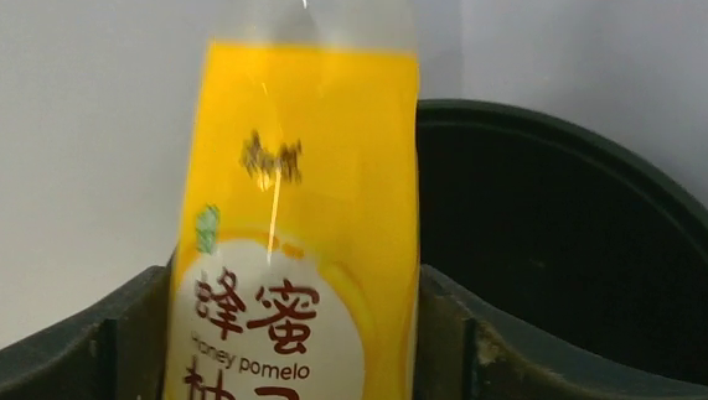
(1) What margin of depth does the point at (83, 221) have over the point at (407, 212)? No need to be exact. Tell me briefly.
Solution: Roughly 226 millimeters farther from the camera.
(2) Is the point at (442, 36) nearer than 200 millimeters to the camera or not? Reply YES or NO.
Solution: NO
(3) How far away from the viewer does the yellow honey-pomelo bottle at (293, 162) sit? No need to be exact. Tell me briefly.
Solution: Roughly 124 millimeters.
(4) What's the depth of the point at (406, 201) in this frame? No need to be exact. Tell me briefly.
Solution: About 132 millimeters.
(5) Range to the point at (547, 218)? No need to be exact. Answer in a sentence.
Solution: I'd estimate 275 millimeters.
